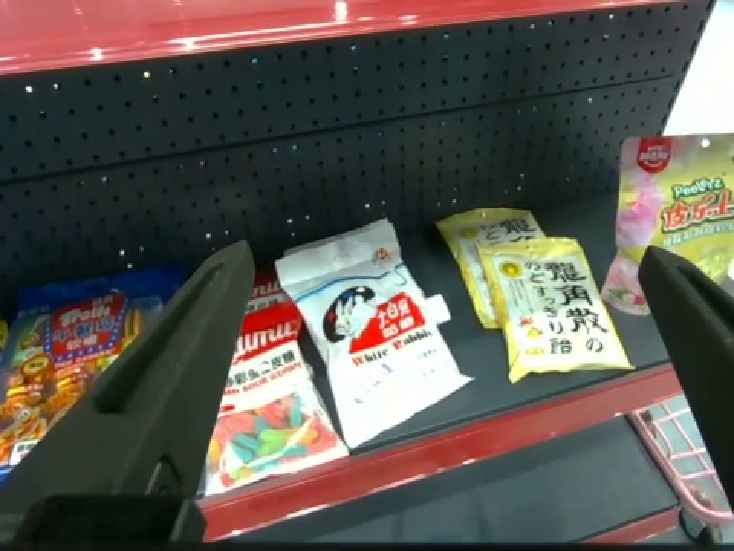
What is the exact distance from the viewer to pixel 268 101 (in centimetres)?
53.2

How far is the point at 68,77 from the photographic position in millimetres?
478

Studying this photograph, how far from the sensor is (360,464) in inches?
18.73

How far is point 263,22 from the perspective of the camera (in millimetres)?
180

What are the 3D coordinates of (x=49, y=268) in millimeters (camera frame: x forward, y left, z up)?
(597, 356, 7)

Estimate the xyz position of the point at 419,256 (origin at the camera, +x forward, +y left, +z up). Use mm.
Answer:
(649, -71, 24)

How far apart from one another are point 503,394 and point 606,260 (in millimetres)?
253

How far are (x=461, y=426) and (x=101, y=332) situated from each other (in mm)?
386

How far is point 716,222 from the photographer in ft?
1.618

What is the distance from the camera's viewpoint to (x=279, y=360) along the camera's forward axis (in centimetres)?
49.6

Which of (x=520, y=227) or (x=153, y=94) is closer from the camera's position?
(x=153, y=94)

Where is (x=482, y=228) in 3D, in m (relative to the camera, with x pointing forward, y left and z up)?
(0.653, -0.155, 0.061)

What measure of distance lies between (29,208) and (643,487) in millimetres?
967

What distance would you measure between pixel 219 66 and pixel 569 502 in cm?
82.0

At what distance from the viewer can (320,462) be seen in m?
0.468

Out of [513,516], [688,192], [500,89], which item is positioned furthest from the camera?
[513,516]

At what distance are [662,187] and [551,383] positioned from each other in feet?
0.754

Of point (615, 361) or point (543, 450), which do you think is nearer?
point (615, 361)

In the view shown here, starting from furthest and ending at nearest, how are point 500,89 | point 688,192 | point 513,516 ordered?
point 513,516 > point 500,89 > point 688,192

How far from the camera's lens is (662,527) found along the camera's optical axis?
797 mm

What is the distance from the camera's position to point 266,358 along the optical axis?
0.498 m

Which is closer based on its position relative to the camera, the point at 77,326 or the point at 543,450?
the point at 77,326

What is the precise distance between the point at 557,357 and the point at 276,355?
289mm
